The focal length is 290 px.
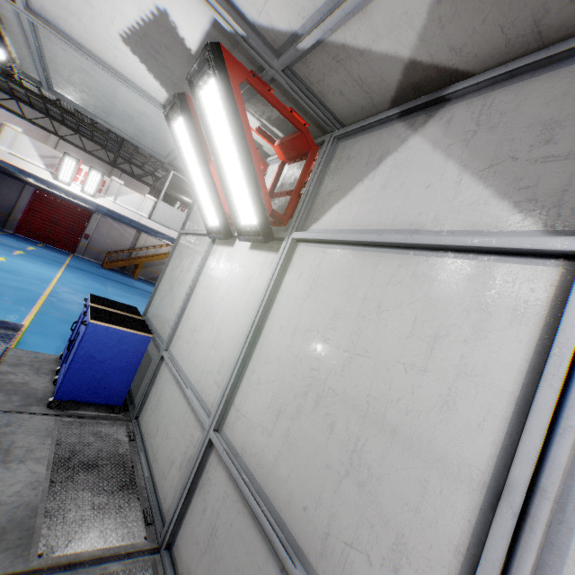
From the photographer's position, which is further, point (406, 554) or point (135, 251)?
point (135, 251)

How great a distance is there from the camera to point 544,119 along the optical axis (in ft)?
4.52

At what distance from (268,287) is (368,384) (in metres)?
1.30

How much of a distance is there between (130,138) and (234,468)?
5523 millimetres

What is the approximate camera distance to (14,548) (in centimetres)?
203

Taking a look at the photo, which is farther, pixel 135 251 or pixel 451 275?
pixel 135 251

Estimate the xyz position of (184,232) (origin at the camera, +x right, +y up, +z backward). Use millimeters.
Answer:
(-1976, 1062, -5523)

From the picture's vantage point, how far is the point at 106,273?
20.3 metres

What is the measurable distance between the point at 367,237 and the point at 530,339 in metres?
1.03

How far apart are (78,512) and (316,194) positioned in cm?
347

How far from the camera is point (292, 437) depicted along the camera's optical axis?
185cm

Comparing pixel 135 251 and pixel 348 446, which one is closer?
pixel 348 446

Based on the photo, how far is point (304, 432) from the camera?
180 cm

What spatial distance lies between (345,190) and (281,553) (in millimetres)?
2422

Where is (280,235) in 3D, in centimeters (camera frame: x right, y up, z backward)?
(-6, 49, -275)

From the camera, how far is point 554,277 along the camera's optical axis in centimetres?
114

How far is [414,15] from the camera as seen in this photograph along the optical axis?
159 centimetres

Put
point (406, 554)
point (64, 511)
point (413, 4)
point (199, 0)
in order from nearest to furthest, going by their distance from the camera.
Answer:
1. point (406, 554)
2. point (413, 4)
3. point (199, 0)
4. point (64, 511)

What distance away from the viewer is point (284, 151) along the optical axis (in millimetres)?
3182

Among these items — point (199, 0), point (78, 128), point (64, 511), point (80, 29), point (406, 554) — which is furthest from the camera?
point (78, 128)

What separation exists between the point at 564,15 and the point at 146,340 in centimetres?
474

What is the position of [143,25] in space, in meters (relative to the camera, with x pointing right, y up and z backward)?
(-1.23, 2.23, -2.44)

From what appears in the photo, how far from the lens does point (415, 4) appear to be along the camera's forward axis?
1539 mm
